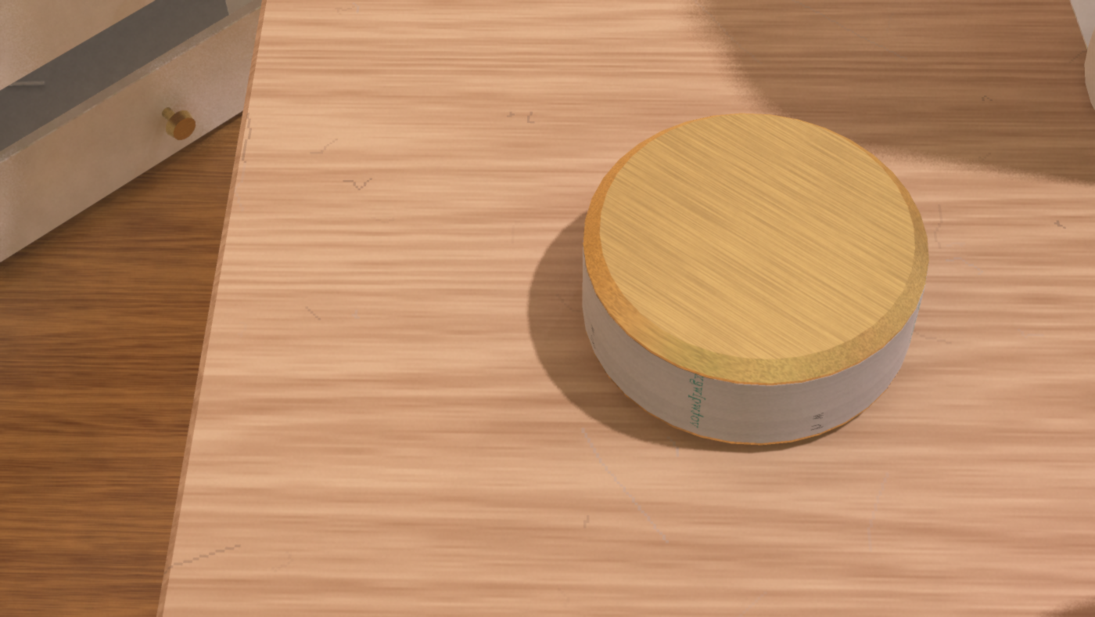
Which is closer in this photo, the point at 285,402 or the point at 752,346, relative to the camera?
the point at 752,346

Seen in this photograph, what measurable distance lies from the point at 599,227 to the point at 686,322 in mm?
35

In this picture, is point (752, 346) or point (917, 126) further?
point (917, 126)

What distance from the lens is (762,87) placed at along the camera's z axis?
19.97 inches

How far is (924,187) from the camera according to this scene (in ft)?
1.59

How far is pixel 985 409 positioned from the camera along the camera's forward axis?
0.44 meters

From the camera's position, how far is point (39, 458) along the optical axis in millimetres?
1444

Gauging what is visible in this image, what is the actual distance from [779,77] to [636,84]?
42 millimetres

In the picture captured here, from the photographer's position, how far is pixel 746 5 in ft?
1.73

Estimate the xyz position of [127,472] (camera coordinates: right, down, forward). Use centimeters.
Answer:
(-34.2, 13.4, 143.5)

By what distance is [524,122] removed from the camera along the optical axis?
0.50 m

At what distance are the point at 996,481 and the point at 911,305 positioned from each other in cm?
4.9

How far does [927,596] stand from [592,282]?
10.8cm

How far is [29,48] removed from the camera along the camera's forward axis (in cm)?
131.9

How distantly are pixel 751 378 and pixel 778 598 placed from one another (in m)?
0.05

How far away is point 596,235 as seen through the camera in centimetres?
43.2

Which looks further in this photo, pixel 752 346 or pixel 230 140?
pixel 230 140

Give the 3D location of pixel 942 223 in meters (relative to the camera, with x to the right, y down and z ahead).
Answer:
(0.107, -0.023, 0.476)

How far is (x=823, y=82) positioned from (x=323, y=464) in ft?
0.61

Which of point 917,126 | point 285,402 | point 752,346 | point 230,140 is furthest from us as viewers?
point 230,140

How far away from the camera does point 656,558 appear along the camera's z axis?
1.368 feet

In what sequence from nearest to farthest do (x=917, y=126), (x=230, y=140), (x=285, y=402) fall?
(x=285, y=402)
(x=917, y=126)
(x=230, y=140)

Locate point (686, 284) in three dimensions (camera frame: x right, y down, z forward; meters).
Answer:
(0.033, -0.006, 0.421)
